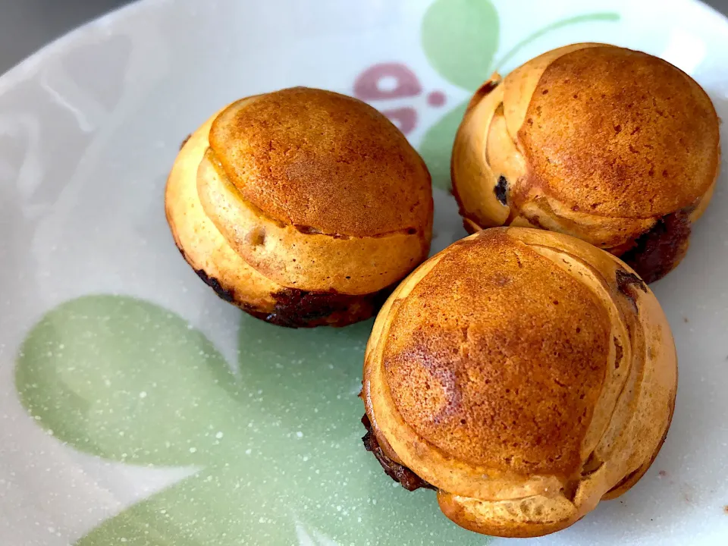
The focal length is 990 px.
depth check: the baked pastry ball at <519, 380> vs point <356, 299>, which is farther Point <356, 299>
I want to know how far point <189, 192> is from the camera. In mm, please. 164 mm
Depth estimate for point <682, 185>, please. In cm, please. 15.6 cm
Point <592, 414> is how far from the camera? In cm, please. 13.7 cm
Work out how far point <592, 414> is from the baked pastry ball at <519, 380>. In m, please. 0.011 m
